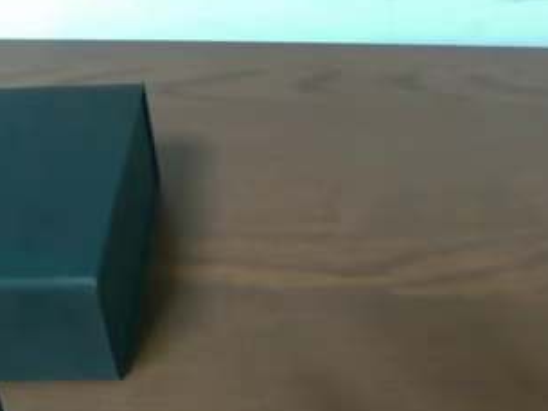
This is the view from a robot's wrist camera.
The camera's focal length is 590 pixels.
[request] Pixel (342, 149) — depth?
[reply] 481 millimeters
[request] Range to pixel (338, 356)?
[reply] 331 millimeters
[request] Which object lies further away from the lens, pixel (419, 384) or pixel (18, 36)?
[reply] pixel (18, 36)
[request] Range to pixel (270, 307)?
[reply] 358 millimeters
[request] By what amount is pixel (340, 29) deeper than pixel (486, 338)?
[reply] 297 millimeters
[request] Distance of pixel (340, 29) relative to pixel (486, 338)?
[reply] 404 millimeters
